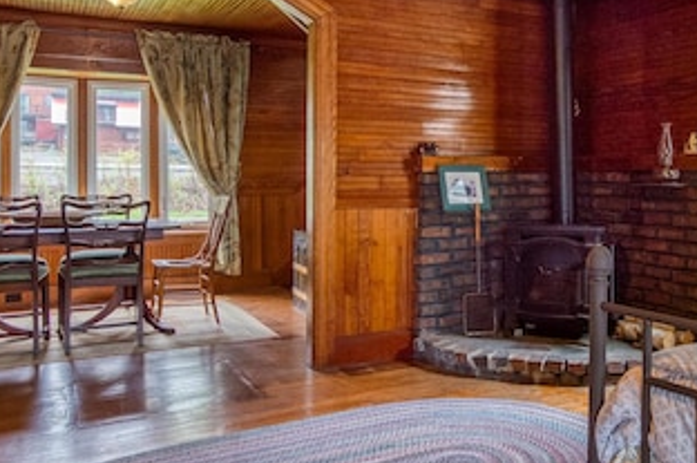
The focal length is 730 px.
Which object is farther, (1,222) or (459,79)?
(1,222)

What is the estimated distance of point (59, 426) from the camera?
12.2 feet

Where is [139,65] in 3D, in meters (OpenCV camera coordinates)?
(-1.93, -1.58, 7.28)

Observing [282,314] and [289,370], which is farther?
[282,314]

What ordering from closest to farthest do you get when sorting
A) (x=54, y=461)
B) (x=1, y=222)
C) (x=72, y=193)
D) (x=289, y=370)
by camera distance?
(x=54, y=461), (x=289, y=370), (x=1, y=222), (x=72, y=193)

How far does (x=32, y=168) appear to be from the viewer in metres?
7.23

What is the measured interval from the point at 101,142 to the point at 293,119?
181cm

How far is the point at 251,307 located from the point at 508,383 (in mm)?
3177

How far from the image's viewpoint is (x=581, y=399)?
3.64 meters

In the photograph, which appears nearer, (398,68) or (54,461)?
(54,461)

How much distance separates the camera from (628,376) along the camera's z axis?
1768 mm

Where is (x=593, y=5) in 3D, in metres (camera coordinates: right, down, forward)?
(1.67, -1.55, 4.70)

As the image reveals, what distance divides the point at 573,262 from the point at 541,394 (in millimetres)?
878

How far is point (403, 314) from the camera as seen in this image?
15.6ft

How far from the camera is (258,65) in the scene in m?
7.57

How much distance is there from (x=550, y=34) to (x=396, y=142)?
129 centimetres

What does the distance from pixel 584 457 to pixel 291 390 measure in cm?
173

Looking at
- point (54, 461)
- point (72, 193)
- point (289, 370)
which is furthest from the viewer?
point (72, 193)

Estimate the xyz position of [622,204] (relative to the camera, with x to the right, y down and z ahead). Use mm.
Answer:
(1768, -168, 4484)

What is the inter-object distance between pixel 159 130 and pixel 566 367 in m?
5.08

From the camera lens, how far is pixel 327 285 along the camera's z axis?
4.53 metres

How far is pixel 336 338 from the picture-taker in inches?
180

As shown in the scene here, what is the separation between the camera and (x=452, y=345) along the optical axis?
4.33m
